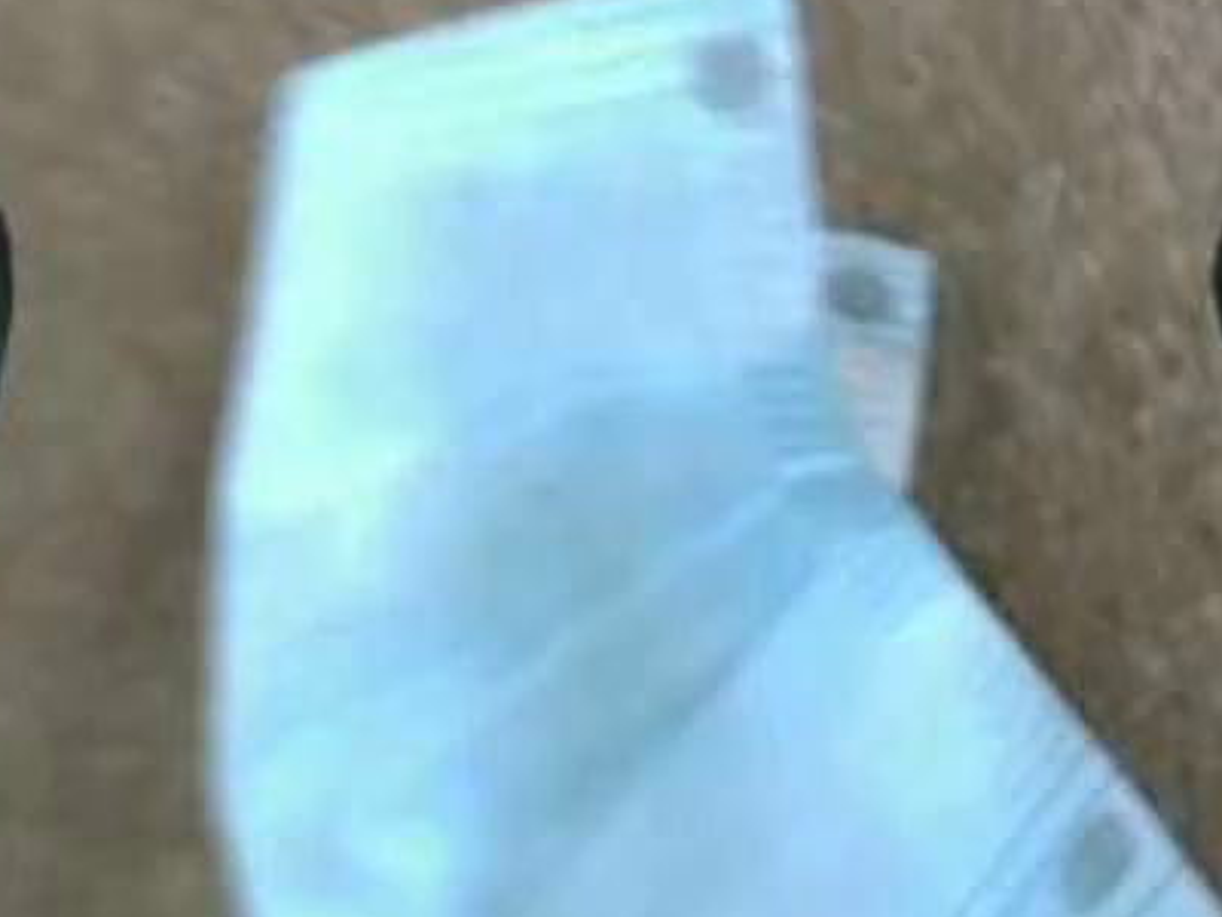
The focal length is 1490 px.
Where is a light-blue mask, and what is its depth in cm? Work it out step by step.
Position in the image: (621, 646)
Endpoints: (207, 782), (959, 567)
Size in pixels = sqrt((959 - 207)^2 + (782 - 567)^2) = 782 px
Physical size: about 9.6 cm
Depth = focal length * physical size / size in pixels = 1490 * 9.6 / 782 = 18.3 cm
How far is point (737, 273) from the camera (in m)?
0.187
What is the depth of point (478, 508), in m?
0.189
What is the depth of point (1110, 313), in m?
0.195
